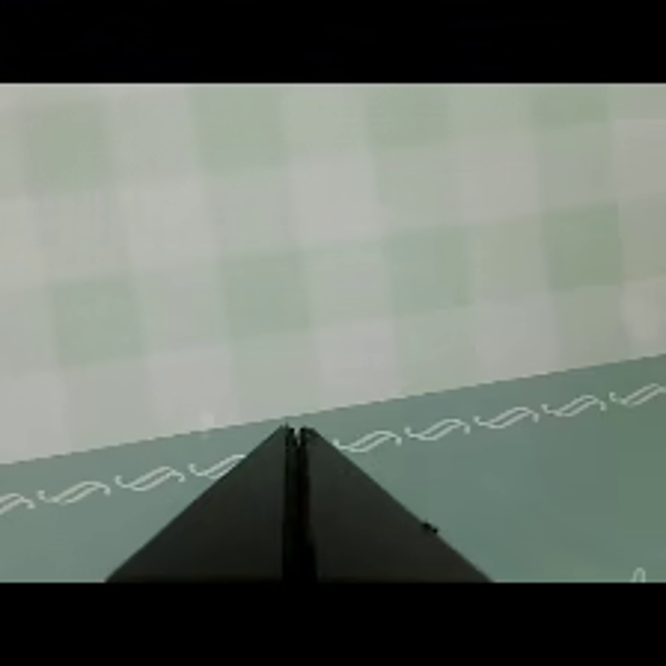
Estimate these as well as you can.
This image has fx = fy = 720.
[INFO] point 649,138 depth (from camera) (inches): 13
[INFO] point 420,509 depth (from camera) (inches): 14
[INFO] point 569,349 depth (from camera) (inches): 14
[INFO] point 153,325 depth (from camera) (inches): 13
[INFO] point 135,114 depth (from camera) (inches): 12
[INFO] point 661,405 depth (from camera) (inches): 14
[INFO] direct distance point 569,349–point 316,150 (inches): 6
[INFO] point 661,405 → point 153,325 length (inches): 10
